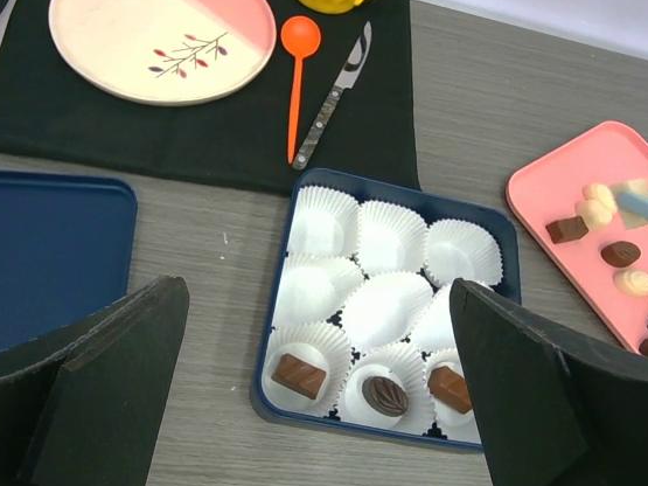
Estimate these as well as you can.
depth of the pink-and-cream plate @ (161, 27)
Use millimetres. -> Approximately 441 mm
What's the actual width across the brown rectangular chocolate @ (294, 374) (millimetres)? -> Approximately 21 mm
will need to grip the dark oval chocolate @ (385, 395), how wide is it
Use millimetres. -> Approximately 34 mm
What's your best estimate of how long the brown rectangular chocolate @ (294, 374) is (millimetres)? -> Approximately 33 mm
quick check: the pink tray or the dark oval chocolate @ (385, 395) closer to cam? -> The dark oval chocolate
